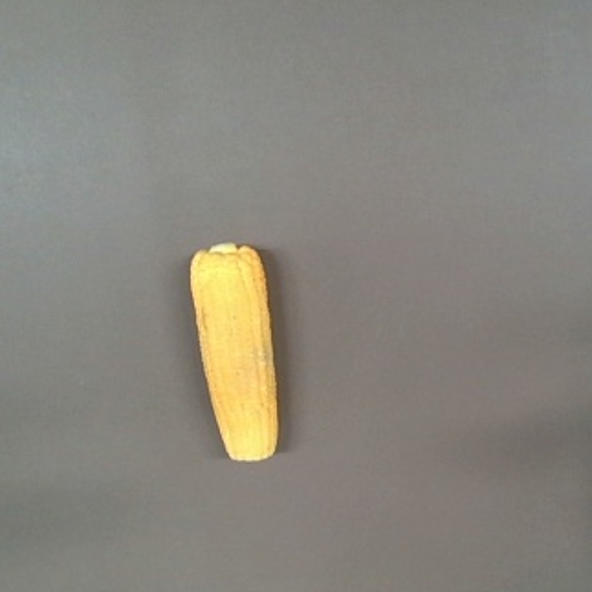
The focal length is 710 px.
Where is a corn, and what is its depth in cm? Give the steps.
Location: (228, 281)
Opposite edges: (222, 244), (253, 458)
Span in pixels = √((253 - 222)² + (458 - 244)²) = 216 px
Real span ≈ 15.3 cm
Distance = focal length · real span / span in pixels = 710 · 15.3 / 216 = 50.3 cm
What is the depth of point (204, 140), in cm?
49.1
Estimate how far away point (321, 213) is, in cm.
50.5
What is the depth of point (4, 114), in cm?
48.4
